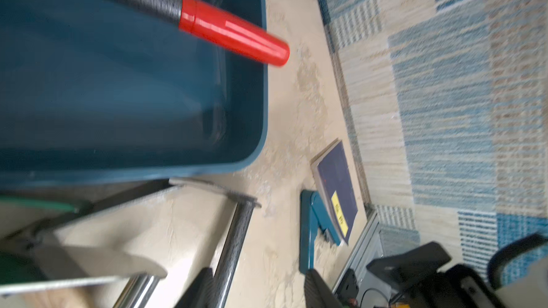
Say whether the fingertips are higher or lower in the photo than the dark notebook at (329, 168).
In the photo, the fingertips appear lower than the dark notebook at (329, 168).
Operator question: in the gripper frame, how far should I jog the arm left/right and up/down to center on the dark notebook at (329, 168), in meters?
Move the gripper 0.143 meters right and 0.119 meters down.
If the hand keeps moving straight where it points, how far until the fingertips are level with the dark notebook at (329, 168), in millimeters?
Still 321 millimeters.
